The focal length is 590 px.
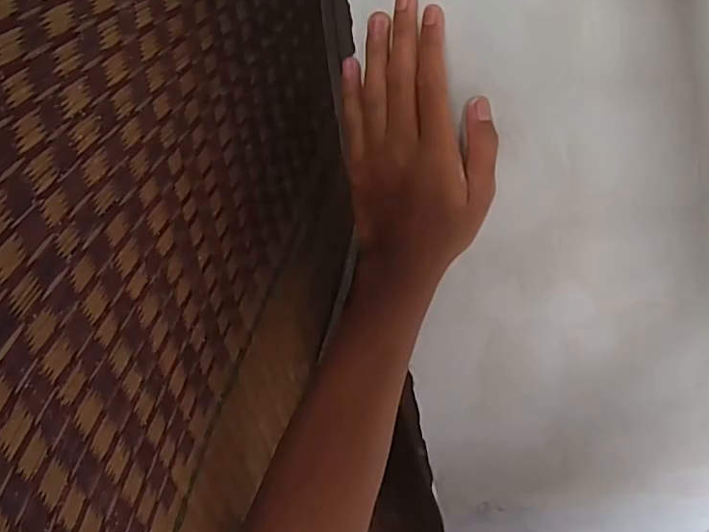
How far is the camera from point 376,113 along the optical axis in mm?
355

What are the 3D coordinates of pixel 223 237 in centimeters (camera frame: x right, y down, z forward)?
(-8.7, -1.8, 38.5)

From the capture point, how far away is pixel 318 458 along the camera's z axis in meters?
0.35

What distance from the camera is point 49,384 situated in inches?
8.37

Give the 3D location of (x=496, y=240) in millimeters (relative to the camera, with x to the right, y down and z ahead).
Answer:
(100, -18, 406)

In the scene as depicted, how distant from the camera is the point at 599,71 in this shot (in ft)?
1.06

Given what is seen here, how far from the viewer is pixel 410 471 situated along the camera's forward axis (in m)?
0.80

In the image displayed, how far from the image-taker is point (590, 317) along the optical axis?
1.372 ft

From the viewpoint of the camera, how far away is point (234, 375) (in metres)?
0.39

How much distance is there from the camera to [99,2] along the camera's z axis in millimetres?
243

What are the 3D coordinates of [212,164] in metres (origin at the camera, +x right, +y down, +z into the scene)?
(-0.093, -0.063, 0.370)

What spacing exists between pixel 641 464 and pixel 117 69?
536 millimetres

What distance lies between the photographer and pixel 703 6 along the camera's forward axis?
280 mm
